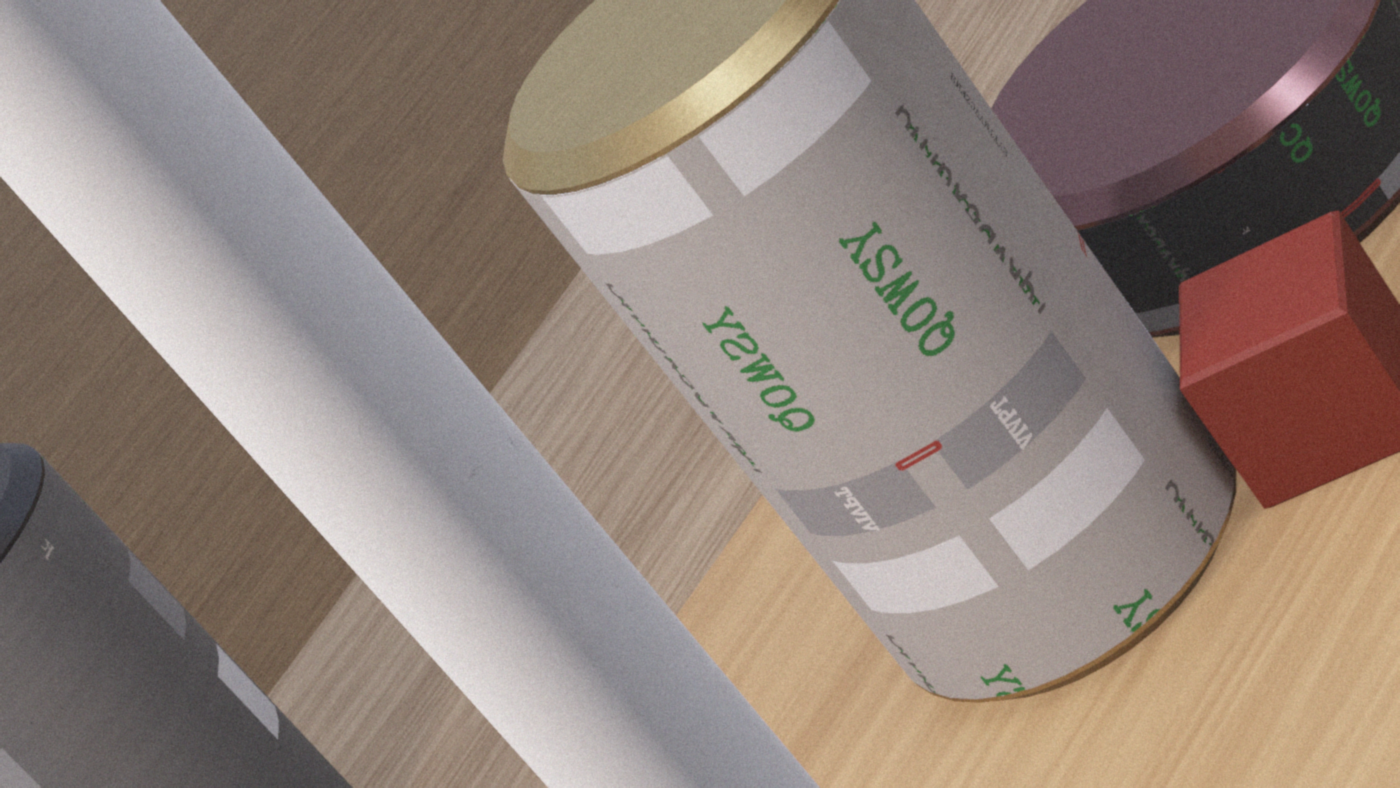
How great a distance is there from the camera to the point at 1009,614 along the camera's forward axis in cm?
49.2

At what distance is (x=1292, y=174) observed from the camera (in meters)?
0.537

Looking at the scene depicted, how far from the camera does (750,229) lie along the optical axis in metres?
0.456

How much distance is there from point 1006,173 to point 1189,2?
116mm

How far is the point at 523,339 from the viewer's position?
93.58 inches

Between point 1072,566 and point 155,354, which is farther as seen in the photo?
point 155,354

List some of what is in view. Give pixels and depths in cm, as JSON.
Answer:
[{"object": "block", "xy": [1294, 359], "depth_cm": 48.9}]

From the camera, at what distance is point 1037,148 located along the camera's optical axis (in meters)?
0.571

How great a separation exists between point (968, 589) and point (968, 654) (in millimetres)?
15

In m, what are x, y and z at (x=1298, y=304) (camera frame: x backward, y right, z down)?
(-0.491, 0.094, -0.014)

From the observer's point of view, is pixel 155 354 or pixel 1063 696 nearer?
pixel 1063 696

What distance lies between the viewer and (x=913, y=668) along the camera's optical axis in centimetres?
51.4

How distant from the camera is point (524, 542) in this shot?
231 mm

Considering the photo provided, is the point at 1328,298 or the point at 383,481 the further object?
the point at 1328,298

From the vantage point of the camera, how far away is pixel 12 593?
1.882 feet

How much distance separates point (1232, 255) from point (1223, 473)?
0.172 ft

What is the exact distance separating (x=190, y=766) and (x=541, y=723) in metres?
0.371

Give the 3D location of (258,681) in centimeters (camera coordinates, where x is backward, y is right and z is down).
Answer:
(-220.8, -31.2, 20.3)
